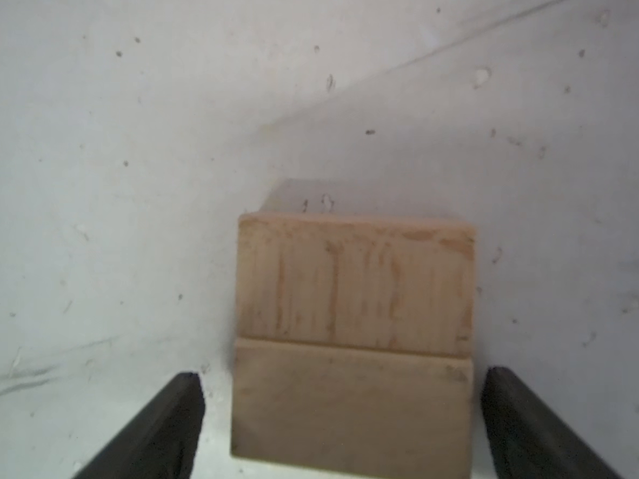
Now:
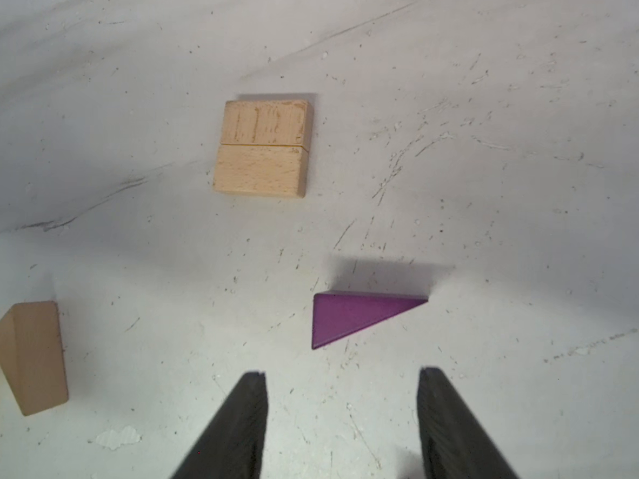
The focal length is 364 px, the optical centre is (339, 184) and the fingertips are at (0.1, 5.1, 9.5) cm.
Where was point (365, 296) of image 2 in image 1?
out of view
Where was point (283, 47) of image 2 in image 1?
[364, 51]
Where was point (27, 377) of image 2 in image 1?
out of view
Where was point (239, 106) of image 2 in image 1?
[280, 237]
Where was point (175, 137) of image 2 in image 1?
[113, 274]
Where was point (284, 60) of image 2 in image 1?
[372, 87]
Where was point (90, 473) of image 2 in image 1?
out of view
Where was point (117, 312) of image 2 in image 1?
out of view
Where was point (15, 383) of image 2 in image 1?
out of view
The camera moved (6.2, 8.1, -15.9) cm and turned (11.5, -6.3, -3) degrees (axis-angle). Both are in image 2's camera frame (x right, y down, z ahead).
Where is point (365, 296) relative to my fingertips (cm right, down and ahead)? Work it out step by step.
Match in image 1: out of view, so can't triangulate
Depth ≈ 18.8 cm
Right of the camera ≈ 1.4 cm
Down from the camera ≈ 5.4 cm
From the fingertips = (right, down, depth) - fingertips = (1.4, 5.4, 18.8) - (0.1, 5.1, 9.5) = (1.3, 0.3, 9.3) cm
Between the fingers? no
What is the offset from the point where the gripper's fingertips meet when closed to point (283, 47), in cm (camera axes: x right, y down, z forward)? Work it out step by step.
Match in image 1: (364, 51)
Lens distortion: small
With the camera's turn undone = (364, 51) rotated by (-11.5, 6.3, 3) degrees = (407, 130)
Disparity in x = 407 - 283 = 124 px
Pixels from centre = 407 - 339 = 68 px
Depth = (focal length · move right - pixels from centre · move ahead) / disparity = (364 · 6.2 - 68 · (-15.9)) / 124 = (2256.8 - (-1081.2)) / 124 = 3338 / 124 = 26.9 cm
Right of the camera ≈ -4.1 cm
Down from the camera ≈ -9.5 cm
From the fingertips = (right, down, depth) - fingertips = (-4.1, -9.5, 26.9) - (0.1, 5.1, 9.5) = (-4.2, -14.6, 17.4) cm
Between the fingers? no
